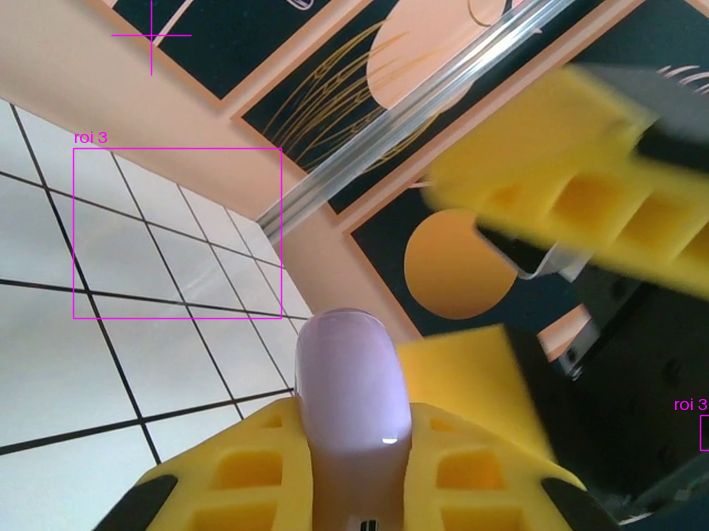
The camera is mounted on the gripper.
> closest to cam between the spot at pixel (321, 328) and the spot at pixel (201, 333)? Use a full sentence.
In the depth comparison of the spot at pixel (321, 328) and the spot at pixel (201, 333), the closer one is the spot at pixel (321, 328).
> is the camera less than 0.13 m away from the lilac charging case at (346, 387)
Yes.
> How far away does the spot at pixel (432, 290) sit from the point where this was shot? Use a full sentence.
From the lens, the spot at pixel (432, 290) is about 0.698 m away.
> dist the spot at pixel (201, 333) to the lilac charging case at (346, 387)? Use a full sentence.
The real-world distance between the spot at pixel (201, 333) and the lilac charging case at (346, 387) is approximately 0.343 m.
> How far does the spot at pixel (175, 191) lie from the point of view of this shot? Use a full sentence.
The distance between the camera and the spot at pixel (175, 191) comes out to 0.537 m.
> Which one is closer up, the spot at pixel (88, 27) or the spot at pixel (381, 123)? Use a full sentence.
Of the two, the spot at pixel (88, 27) and the spot at pixel (381, 123), the one nearest the camera is the spot at pixel (88, 27).
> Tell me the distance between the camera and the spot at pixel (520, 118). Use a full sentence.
The distance between the lens and the spot at pixel (520, 118) is 0.089 m.
